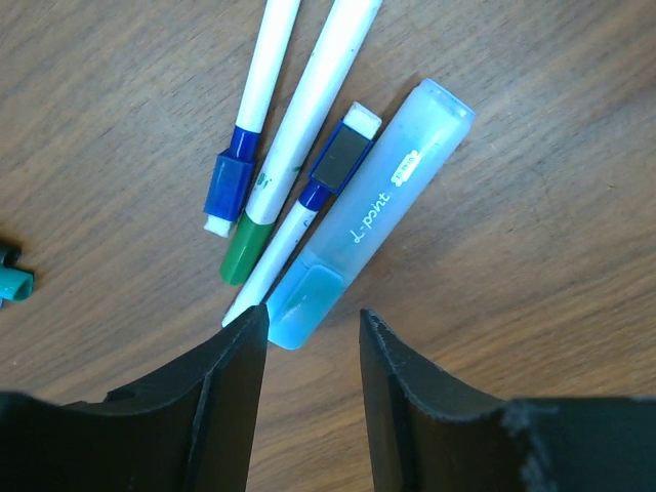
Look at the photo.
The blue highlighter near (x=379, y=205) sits 14.0 cm from the camera.
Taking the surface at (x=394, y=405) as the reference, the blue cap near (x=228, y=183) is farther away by 7.0 cm.
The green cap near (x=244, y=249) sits 15.4 cm from the camera.
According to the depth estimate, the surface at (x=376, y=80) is 13.7 cm from the camera.
